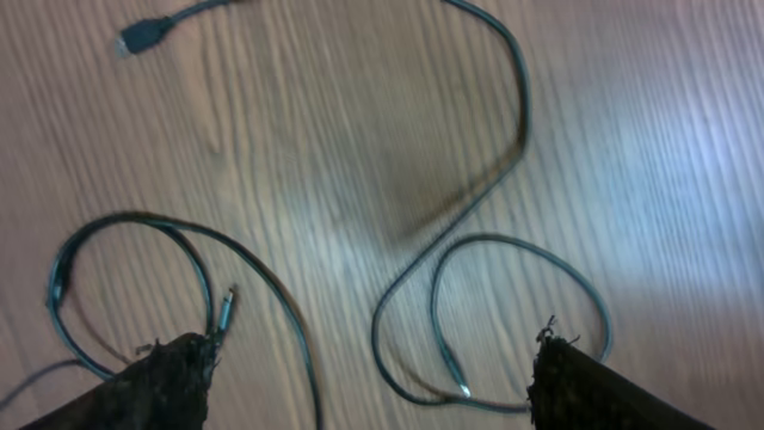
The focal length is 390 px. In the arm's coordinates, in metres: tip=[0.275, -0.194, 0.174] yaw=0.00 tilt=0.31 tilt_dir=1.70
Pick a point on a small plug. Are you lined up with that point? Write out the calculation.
Small plug: pixel (145, 34)
Where the gripper would land: (390, 232)
Offset right in the picture ≈ -0.175 m
Offset up in the picture ≈ 0.139 m
Picture right, in the arm's axes = (cos(yaw), sin(yaw)) = (cos(0.00), sin(0.00)) = (1.000, 0.000)
Picture up, in the arm's axes = (-sin(yaw), cos(yaw)) = (0.000, 1.000)
Move = offset right × picture right + offset up × picture up = -0.175 × (1.000, 0.000) + 0.139 × (0.000, 1.000) = (-0.175, 0.139) m
New position = tip + move = (0.275, -0.194) + (-0.175, 0.139) = (0.100, -0.055) m
Length of the move = √((-0.175)² + 0.139²) = 0.223 m
Lined up (within 0.02 m)? 0.223 ≥ 0.02, so no
